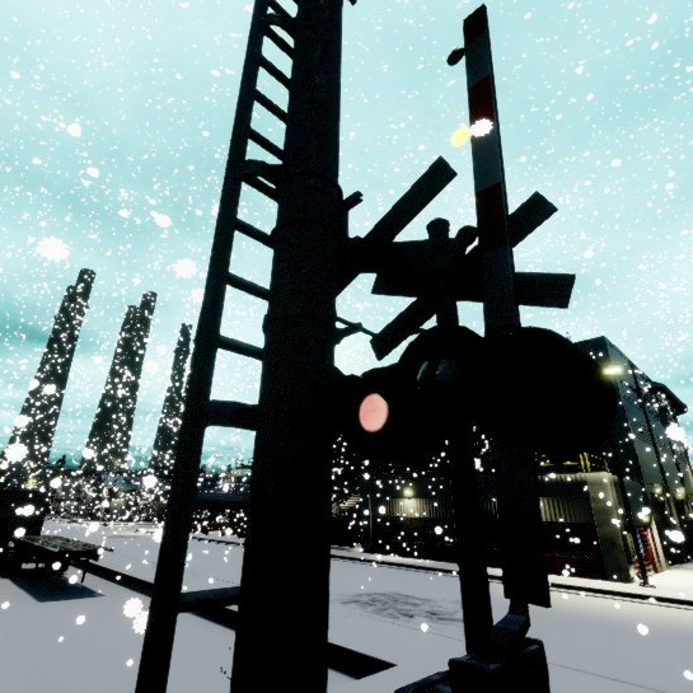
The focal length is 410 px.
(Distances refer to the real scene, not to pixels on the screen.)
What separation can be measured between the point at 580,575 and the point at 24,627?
2330 centimetres

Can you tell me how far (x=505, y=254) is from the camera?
3.16 metres

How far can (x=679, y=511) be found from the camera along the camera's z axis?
35.7m

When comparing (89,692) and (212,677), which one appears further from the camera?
(212,677)

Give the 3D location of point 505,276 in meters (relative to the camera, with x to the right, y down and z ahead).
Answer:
(1.20, -0.54, 3.11)

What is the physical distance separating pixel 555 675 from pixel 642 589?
1391cm

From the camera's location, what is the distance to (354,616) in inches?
474

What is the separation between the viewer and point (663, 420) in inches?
1575

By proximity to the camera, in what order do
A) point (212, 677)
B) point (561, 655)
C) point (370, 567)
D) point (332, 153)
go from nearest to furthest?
1. point (332, 153)
2. point (212, 677)
3. point (561, 655)
4. point (370, 567)

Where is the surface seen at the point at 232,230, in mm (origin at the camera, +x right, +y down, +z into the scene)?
(-817, -828, 2826)

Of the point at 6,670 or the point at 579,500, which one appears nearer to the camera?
the point at 6,670

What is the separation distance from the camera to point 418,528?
1121 inches

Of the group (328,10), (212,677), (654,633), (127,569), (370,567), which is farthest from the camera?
(370,567)

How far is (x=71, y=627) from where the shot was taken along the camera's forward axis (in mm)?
11741

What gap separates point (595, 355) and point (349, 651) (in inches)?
1135

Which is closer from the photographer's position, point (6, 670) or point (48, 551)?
point (6, 670)

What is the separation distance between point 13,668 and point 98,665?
64.2 inches

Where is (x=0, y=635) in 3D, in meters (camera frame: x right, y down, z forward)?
(-8.73, 7.24, 10.31)

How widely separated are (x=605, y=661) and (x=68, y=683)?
37.3 feet

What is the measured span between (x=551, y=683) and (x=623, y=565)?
16.2m

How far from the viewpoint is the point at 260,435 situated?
85.5 inches

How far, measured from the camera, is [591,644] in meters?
11.2

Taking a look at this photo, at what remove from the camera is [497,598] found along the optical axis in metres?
16.8
